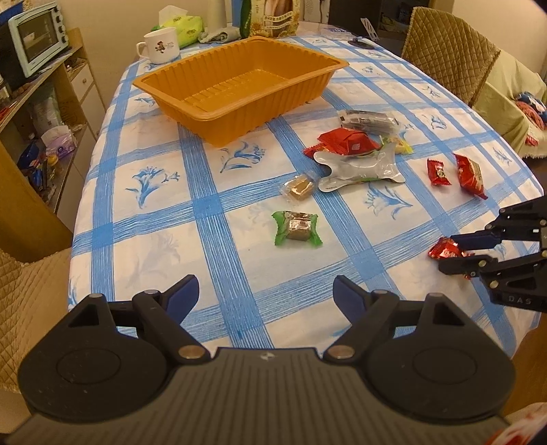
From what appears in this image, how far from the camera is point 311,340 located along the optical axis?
173 millimetres

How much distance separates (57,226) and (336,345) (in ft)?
3.07

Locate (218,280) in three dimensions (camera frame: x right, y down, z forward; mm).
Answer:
(-40, 52, 202)

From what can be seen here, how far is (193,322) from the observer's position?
0.594 ft

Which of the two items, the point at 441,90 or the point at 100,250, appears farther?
the point at 441,90

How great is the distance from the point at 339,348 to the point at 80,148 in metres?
1.20

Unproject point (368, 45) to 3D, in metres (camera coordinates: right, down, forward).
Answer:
(0.318, -0.539, 0.623)

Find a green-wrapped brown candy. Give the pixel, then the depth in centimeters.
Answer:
(296,228), 21.7 centimeters

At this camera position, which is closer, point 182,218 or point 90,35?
point 182,218

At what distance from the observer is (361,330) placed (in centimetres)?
6.8

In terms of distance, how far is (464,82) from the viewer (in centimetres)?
66.5

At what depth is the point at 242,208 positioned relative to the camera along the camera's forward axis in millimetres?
245

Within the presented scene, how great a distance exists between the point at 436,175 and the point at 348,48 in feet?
1.74

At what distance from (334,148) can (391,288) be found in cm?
16.8

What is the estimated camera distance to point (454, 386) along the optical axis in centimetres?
3.7

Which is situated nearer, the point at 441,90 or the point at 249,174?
the point at 249,174

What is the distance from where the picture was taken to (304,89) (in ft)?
1.06

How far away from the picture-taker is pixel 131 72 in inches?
19.69
